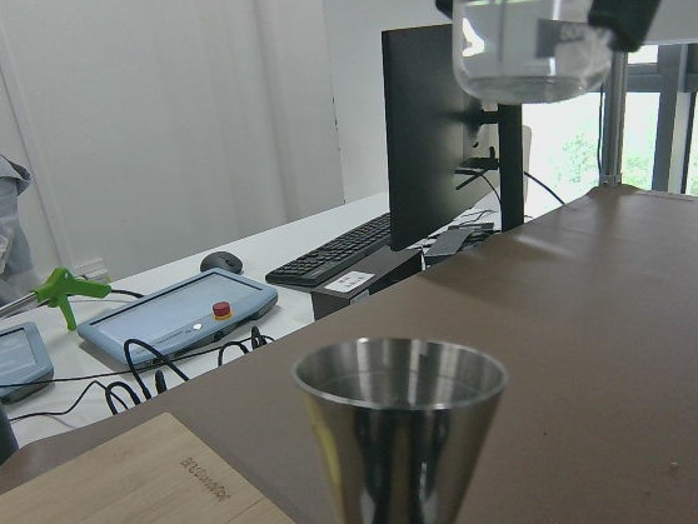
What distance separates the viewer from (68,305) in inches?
41.26

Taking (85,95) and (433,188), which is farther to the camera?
(85,95)

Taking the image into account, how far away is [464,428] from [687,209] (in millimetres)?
1102

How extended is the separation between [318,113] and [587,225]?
153.1cm

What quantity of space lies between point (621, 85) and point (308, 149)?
1.492 m

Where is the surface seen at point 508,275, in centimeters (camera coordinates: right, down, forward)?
(23.1, 2.0, 84.4)

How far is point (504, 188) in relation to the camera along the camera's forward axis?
1039mm

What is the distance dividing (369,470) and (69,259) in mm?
2559

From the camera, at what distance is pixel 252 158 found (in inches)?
102.10

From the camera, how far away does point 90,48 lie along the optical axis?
2.303m

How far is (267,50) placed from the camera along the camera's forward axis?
7.916ft

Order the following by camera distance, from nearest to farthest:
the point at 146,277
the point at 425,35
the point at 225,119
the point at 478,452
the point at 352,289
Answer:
1. the point at 478,452
2. the point at 425,35
3. the point at 352,289
4. the point at 146,277
5. the point at 225,119

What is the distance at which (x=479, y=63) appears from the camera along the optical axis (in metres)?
0.158

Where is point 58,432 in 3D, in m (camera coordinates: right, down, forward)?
(-0.388, 0.227, 0.769)

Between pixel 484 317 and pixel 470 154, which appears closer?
pixel 484 317

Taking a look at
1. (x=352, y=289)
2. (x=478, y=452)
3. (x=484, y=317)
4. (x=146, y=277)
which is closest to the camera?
(x=478, y=452)

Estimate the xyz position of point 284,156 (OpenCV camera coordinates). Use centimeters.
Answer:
(-28.2, -46.1, 256.7)

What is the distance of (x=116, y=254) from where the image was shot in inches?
99.45

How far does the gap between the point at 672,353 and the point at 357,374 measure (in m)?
0.580

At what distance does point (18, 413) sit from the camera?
81.9 centimetres

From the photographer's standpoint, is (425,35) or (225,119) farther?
(225,119)

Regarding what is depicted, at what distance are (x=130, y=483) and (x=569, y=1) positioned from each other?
482 mm

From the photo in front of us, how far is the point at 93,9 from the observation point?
7.476ft
